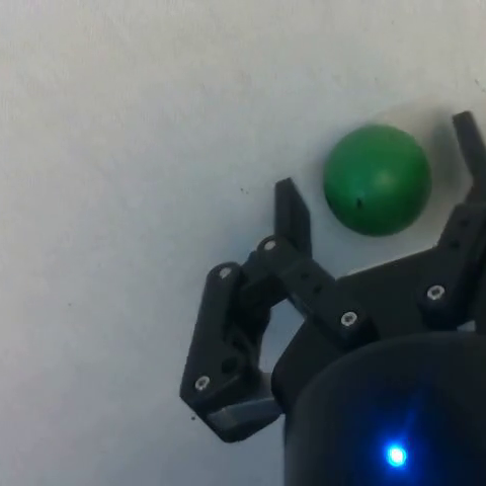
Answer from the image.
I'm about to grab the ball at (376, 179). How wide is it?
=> Probably around 4.2 cm.
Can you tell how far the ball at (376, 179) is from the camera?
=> It's 22.8 cm away.
